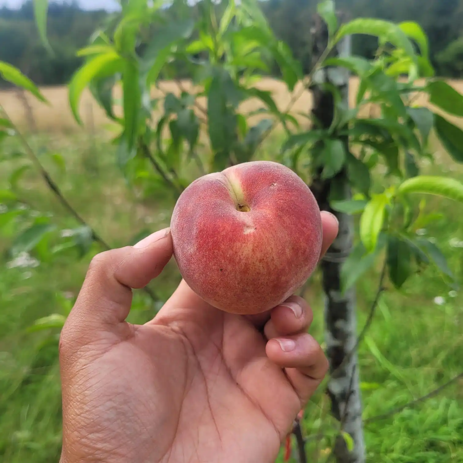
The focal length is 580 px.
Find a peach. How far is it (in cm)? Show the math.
Position in the image: (247, 236)
Edges: (193, 290), (303, 182)
Span in pixels = √((303 − 193)² + (290 − 182)²) = 154 px
Physical span ≈ 6.7 cm
Depth = focal length × physical span ÷ span in pixels = 580 × 6.7 ÷ 154 = 25.2 cm
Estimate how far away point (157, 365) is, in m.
0.293
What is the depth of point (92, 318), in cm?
27.4
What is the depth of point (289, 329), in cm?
28.5
